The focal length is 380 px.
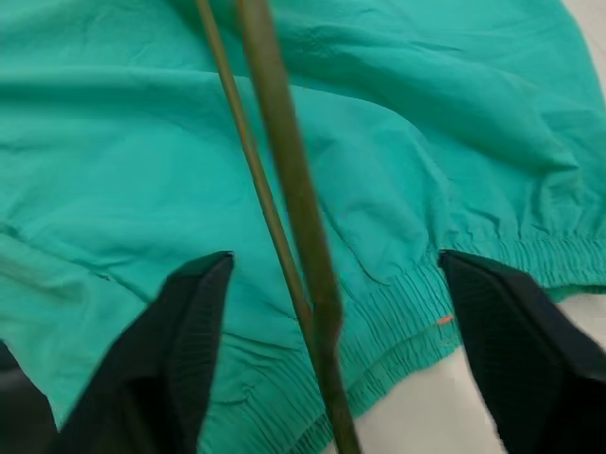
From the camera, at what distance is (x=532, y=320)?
0.218 ft

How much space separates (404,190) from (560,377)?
4.37 inches

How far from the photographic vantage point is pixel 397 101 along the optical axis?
0.177 m

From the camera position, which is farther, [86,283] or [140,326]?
[86,283]

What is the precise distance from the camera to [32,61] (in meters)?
0.171

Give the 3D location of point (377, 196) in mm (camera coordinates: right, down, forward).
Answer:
(33, -13, 157)

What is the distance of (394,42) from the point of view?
176mm

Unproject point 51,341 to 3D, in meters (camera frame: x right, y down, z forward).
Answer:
(-0.101, 0.047, 0.151)

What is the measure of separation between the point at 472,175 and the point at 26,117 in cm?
20.8

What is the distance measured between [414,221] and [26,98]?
7.21 inches

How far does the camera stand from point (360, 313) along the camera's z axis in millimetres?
151

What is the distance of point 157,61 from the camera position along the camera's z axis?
0.178 meters

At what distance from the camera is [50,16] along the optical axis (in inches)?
6.68

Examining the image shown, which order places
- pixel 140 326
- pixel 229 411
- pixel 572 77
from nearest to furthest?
pixel 140 326, pixel 229 411, pixel 572 77

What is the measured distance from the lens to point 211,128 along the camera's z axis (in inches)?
6.79

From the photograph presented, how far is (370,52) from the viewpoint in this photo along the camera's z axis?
17.2 centimetres

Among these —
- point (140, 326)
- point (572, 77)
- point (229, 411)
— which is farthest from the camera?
point (572, 77)

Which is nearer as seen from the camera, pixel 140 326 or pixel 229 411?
pixel 140 326

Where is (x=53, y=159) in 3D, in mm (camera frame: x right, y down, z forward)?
(-110, -30, 167)

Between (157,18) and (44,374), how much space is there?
169 mm

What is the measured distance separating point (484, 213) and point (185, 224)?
132 mm

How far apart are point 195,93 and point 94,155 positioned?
54mm
